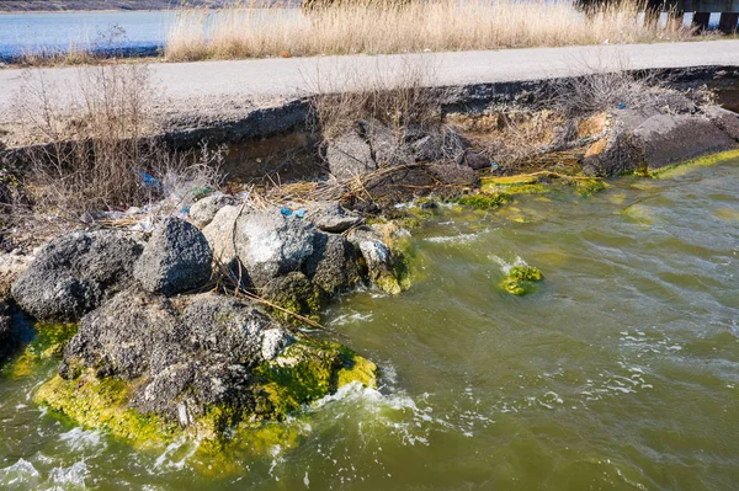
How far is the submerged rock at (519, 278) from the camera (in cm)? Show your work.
Opposite edges: (532, 266), (513, 295)
Real size ≈ 28.7 cm
Size in pixels = √((532 - 513)² + (295 - 266)²) = 35 px
Focal length ≈ 610 px
Distance from the camera = focal length × real size / size in pixels = 610 × 28.7 / 35 = 500.2 cm
